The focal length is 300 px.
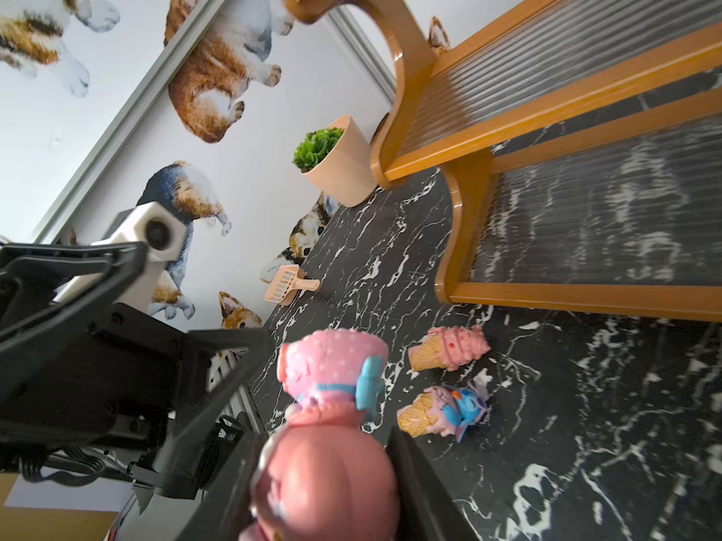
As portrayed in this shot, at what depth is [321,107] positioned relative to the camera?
70.7 cm

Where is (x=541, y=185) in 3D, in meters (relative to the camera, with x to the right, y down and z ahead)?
(0.193, -0.086, 0.354)

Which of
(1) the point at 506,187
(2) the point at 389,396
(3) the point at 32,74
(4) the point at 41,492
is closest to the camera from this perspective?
(2) the point at 389,396

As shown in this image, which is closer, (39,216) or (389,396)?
(389,396)

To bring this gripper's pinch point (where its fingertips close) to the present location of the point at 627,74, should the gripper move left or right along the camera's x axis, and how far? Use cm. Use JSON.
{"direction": "right", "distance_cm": 13.5}

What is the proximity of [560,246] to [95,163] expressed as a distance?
0.685 m

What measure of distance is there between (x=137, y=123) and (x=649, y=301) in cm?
71.3

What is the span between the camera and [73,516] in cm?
60.6

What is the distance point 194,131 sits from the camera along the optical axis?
0.571 metres

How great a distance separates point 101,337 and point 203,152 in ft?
1.789

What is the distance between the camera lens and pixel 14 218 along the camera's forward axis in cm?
44.4

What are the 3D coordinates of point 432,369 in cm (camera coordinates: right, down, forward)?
(7.4, 9.9, 33.0)

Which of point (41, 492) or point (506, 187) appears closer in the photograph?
point (506, 187)

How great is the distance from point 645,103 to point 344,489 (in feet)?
1.413

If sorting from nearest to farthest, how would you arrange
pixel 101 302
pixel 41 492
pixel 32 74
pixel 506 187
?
1. pixel 101 302
2. pixel 506 187
3. pixel 32 74
4. pixel 41 492

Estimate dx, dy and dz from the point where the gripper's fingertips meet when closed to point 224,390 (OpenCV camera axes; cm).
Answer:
(-6.1, 0.6, 5.5)

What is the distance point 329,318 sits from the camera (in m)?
0.497

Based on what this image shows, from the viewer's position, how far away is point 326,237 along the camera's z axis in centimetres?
65.4

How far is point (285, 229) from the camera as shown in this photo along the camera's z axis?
71.7 centimetres

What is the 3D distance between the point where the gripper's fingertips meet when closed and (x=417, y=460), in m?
0.029

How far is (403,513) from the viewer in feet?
0.244

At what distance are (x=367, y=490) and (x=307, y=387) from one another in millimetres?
29

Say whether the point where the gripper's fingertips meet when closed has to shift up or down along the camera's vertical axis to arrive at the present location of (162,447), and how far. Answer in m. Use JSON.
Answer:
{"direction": "down", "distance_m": 0.040}

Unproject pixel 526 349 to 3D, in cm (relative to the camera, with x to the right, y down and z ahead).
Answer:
(14.3, 6.5, 28.2)

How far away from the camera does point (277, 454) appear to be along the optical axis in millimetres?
72

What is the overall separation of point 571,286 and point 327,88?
650mm

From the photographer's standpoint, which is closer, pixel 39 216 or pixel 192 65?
pixel 39 216
